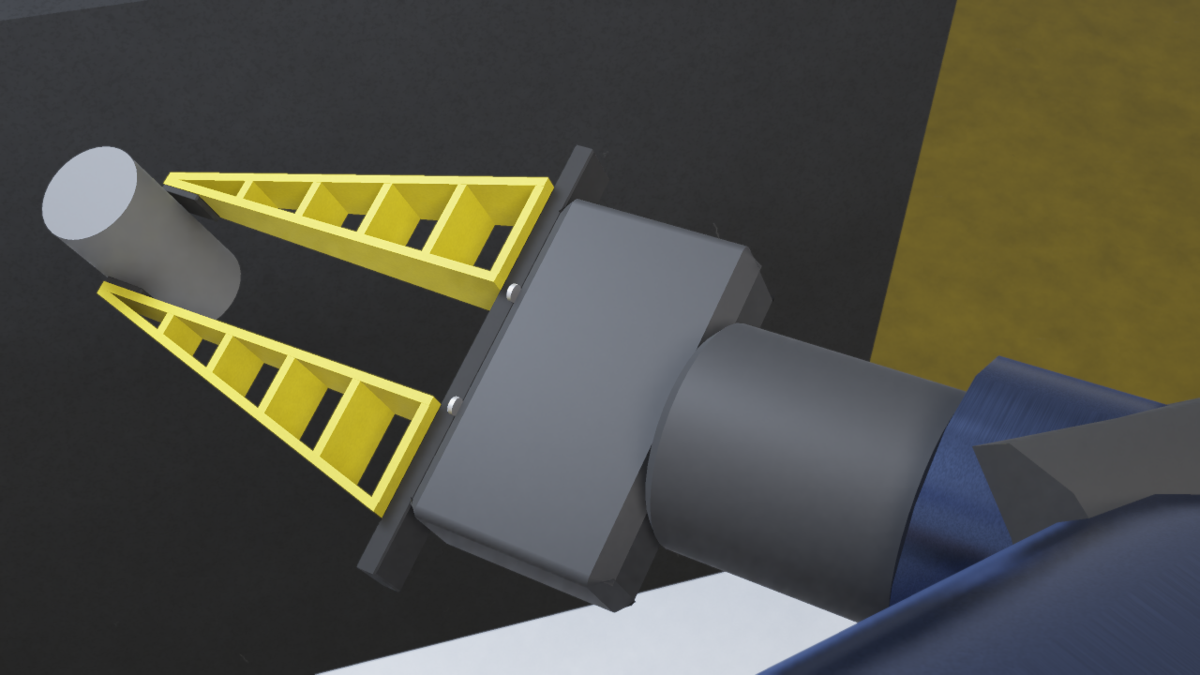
Looking at this photo, what's the depth of the cylinder at (139,232)? 17.1 in
Could you tell me how far apart the surface at (290,438) and the surface at (726,270) really are? 4.8 in
Find the distance between the surface at (27,551) and the camera. 37.4 in
